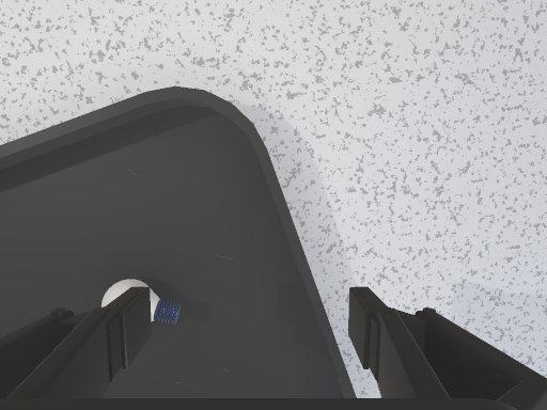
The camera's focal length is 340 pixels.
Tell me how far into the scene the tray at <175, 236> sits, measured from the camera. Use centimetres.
The depth is 23 centimetres.
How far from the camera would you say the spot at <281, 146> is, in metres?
I'd say 0.23 metres.
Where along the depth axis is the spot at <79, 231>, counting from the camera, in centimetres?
Depth: 23 centimetres.
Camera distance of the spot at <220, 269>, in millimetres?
Its depth is about 237 millimetres.
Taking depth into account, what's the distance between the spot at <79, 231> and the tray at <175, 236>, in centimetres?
Around 6 centimetres, point to point.
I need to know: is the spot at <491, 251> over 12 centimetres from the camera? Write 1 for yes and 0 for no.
1
